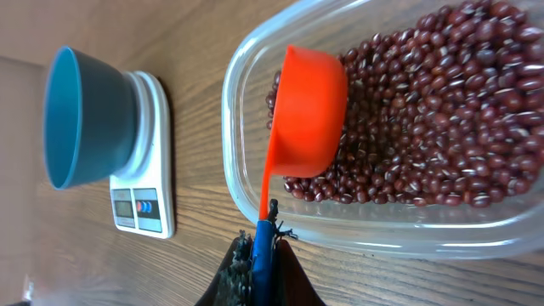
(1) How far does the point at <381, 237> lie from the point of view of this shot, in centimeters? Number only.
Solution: 11.3
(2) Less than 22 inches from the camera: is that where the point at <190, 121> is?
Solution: yep
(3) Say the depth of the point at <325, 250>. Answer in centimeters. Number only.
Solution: 20.4
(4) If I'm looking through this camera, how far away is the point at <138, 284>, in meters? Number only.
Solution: 0.395
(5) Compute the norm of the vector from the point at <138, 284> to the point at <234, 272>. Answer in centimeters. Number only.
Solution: 40.8
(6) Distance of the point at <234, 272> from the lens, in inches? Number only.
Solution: 2.6
